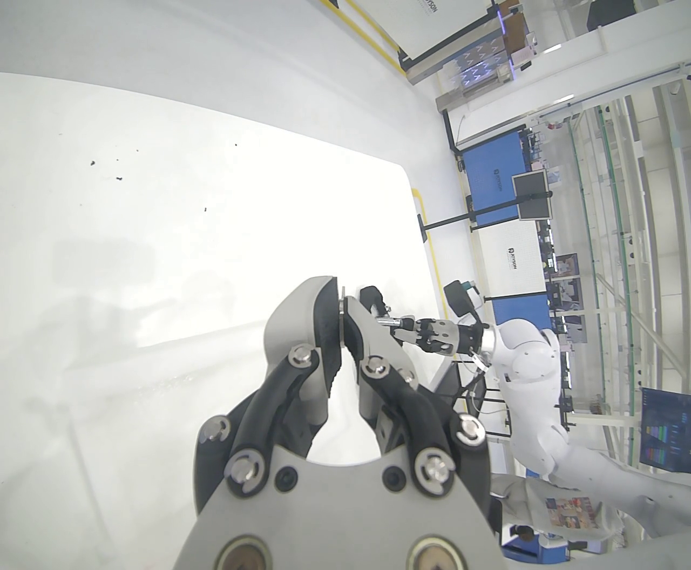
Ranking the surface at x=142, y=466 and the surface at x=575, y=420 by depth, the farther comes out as the surface at x=575, y=420.
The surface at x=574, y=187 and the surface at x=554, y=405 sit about 4.95 m from each other.
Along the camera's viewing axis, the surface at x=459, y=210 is 3.86 m out.
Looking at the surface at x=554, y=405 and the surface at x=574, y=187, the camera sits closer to the surface at x=554, y=405.
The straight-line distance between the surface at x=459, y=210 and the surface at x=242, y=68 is 3.48 m.
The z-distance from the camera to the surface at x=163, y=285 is 0.23 m.
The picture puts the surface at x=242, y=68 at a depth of 1.27 m.
